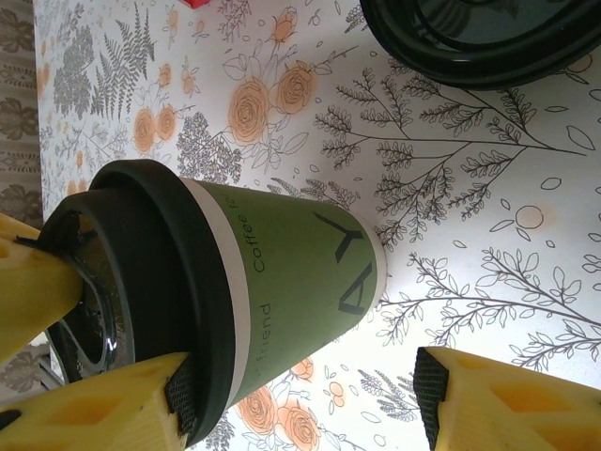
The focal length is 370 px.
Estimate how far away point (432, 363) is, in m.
0.082
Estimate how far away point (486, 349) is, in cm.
14.8
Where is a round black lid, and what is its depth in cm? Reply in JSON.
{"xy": [508, 44], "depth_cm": 10.9}
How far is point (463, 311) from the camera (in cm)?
15.3
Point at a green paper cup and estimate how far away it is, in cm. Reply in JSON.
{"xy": [272, 274], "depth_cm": 10.8}
